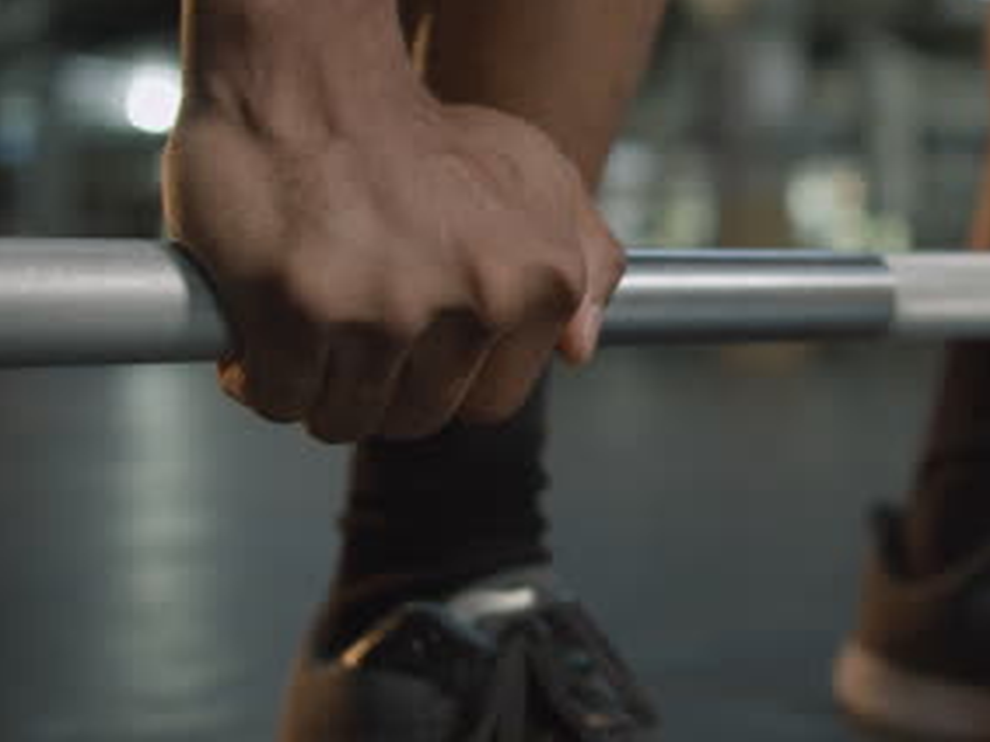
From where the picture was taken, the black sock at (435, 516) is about 26.9 inches away.
